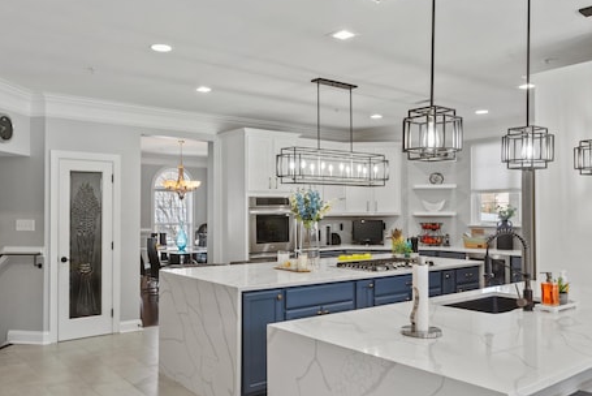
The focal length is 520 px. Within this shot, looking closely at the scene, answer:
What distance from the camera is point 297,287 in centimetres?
382

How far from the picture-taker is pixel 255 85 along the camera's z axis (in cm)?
515

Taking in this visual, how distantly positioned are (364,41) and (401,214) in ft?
14.5

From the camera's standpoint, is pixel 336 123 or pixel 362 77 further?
pixel 336 123

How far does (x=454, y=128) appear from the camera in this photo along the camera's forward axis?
2378mm

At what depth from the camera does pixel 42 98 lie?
537 centimetres

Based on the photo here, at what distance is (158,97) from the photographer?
18.1 ft

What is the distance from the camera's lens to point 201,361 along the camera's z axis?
150 inches

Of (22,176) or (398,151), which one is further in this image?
(398,151)

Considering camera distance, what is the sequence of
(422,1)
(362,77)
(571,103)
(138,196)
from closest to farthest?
(422,1), (571,103), (362,77), (138,196)

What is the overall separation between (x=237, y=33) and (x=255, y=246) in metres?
3.26

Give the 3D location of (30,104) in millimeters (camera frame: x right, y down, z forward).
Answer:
(-2830, -990, 5416)

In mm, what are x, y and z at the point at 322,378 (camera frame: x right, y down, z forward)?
(102, 711, 2024)

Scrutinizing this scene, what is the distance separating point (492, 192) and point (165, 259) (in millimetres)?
5896

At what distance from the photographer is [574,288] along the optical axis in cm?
340

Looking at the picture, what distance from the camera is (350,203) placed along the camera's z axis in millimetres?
7840

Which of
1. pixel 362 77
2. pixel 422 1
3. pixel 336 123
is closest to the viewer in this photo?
pixel 422 1

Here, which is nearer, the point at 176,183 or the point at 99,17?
the point at 99,17

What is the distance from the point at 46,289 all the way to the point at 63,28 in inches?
120

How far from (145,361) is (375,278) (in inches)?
88.9

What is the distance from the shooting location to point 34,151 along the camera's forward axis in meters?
5.45

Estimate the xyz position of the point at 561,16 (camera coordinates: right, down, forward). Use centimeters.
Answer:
(173, -118, 352)

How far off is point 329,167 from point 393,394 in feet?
12.8
